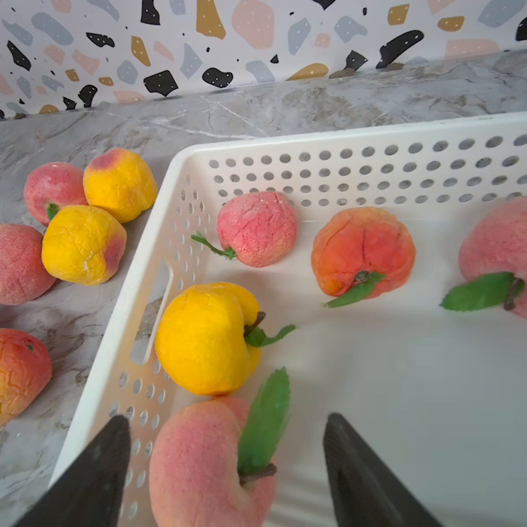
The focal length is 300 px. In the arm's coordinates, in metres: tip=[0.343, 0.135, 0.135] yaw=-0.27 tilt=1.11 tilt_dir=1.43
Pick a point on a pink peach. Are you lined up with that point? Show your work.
Pink peach: pixel (203, 466)
Spot straight below the gripper: (260, 452)
Error right in the picture ≈ -0.026 m
Error up in the picture ≈ -0.005 m
Picture right, in the arm's axes = (cos(yaw), sin(yaw)) = (cos(-0.27), sin(-0.27)) = (0.964, -0.267)
Picture up, in the arm's axes = (-sin(yaw), cos(yaw)) = (0.267, 0.964)
Move = error right · picture right + error up · picture up = -0.026 · (0.964, -0.267) + (-0.005) · (0.267, 0.964) = (-0.026, 0.002) m
Target = tip + move = (0.343, 0.135) + (-0.026, 0.002) = (0.317, 0.137) m
Length of the move = √((-0.026)² + 0.002²) = 0.026 m
Lined up (within 0.02 m)? 0.026 ≥ 0.02, so no
